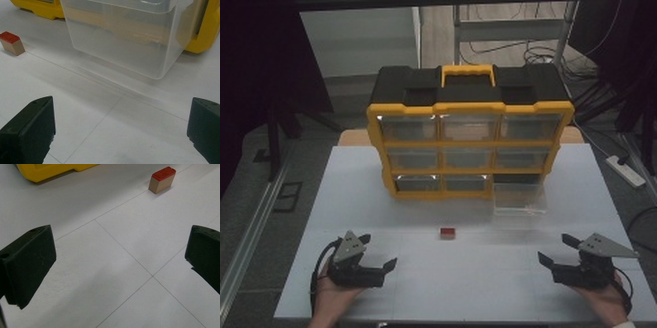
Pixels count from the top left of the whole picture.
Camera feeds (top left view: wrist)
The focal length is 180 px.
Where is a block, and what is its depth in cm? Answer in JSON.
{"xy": [12, 42], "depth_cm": 24.7}
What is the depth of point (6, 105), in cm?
19.9
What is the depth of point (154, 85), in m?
0.200
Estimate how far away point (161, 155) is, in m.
0.146
